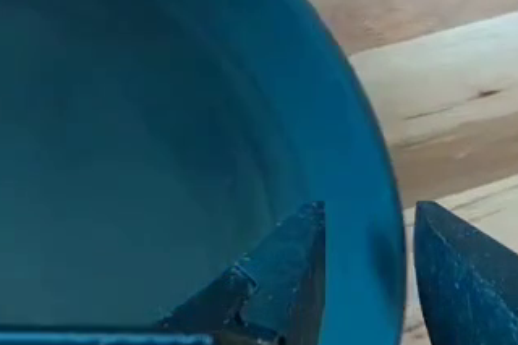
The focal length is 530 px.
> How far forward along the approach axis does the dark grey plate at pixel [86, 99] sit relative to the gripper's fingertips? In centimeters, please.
approximately 2 cm
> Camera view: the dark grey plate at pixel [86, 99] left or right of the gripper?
left
